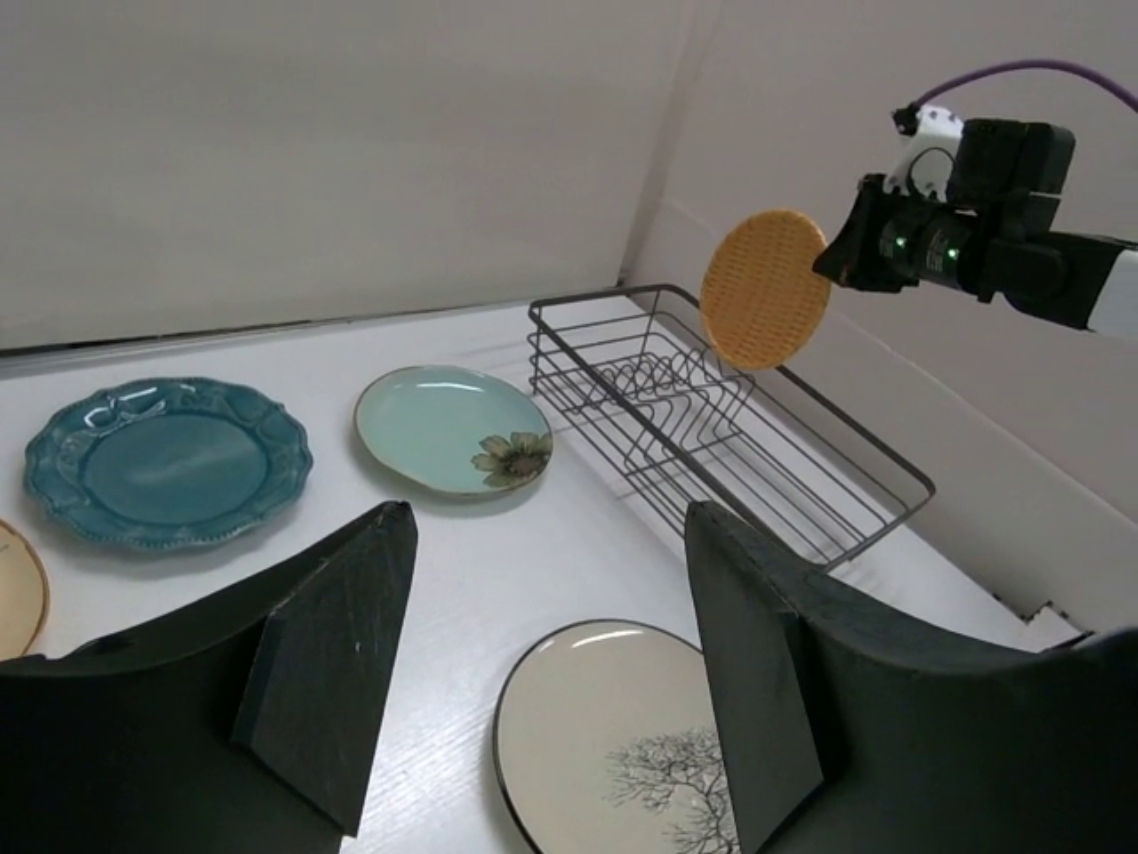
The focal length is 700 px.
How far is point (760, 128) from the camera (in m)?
0.90
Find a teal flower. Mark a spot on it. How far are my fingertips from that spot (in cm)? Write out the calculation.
Where the fingertips would meet: at (546, 513), depth ≈ 14.9 cm
Teal flower: at (516, 461), depth ≈ 70.0 cm
Forward = object depth − fingertip depth = 70.0 − 14.9 = 55.1 cm
Right of the fingertips ≈ -5.2 cm
Down from the fingertips ≈ 0.8 cm
Total distance = √(forward² + right² + down²) = √(55.1² + (-5.2)² + 0.8²) = 55.4 cm
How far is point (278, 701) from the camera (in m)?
0.08
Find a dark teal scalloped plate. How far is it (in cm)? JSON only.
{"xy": [187, 461], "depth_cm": 57.9}
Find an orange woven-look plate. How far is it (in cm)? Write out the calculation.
Position in the image: (765, 301)
Edge pixels: (765, 212), (765, 367)
Apparent size = 367 − 212 = 155 px
Actual size ≈ 15.9 cm
Distance = focal length × actual size / apparent size = 700 × 15.9 / 155 = 71.8 cm
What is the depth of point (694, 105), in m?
0.97
